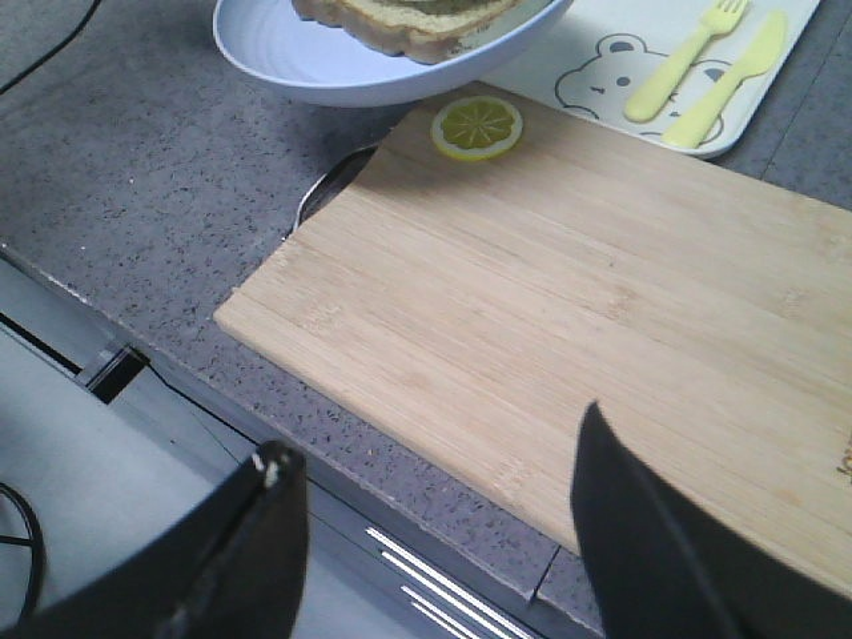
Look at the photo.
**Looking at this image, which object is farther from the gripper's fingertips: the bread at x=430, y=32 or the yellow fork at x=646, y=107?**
yellow fork

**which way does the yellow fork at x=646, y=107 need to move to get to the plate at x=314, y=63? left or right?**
left

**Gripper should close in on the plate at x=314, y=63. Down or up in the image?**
up

